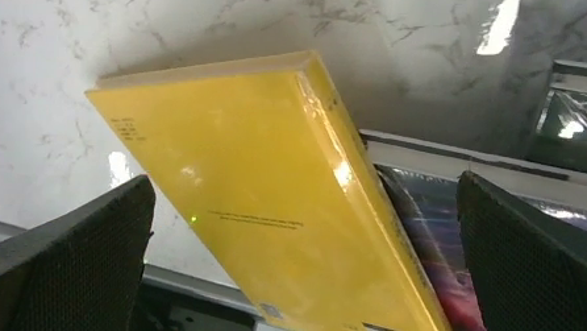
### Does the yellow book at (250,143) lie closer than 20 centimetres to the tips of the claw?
Yes.

